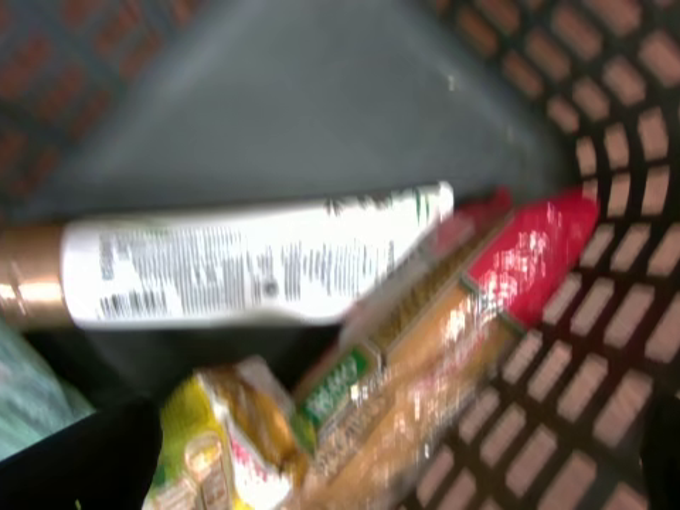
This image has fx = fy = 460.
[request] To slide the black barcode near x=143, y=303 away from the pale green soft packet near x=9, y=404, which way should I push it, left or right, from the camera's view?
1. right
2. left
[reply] 1
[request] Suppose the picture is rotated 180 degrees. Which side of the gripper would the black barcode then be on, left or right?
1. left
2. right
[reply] 2
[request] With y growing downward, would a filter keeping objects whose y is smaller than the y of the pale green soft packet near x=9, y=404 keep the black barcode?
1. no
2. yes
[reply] 2
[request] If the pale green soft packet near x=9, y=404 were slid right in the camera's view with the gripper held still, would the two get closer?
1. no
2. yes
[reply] 2
